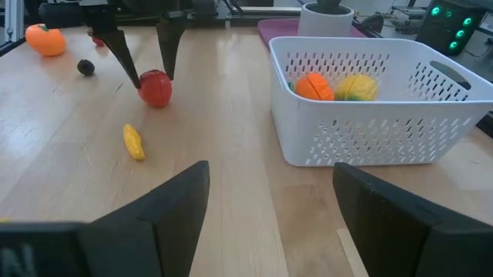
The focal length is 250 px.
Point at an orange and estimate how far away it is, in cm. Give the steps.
Location: (312, 86)
Opposite edges: (295, 86), (329, 86)
Apparent size = 329 - 295 = 34 px
True size ≈ 4.1 cm
Depth = focal length * true size / apparent size = 250 * 4.1 / 34 = 30.1 cm
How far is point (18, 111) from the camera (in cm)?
31.9
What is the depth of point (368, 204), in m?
0.08
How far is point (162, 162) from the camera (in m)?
0.26
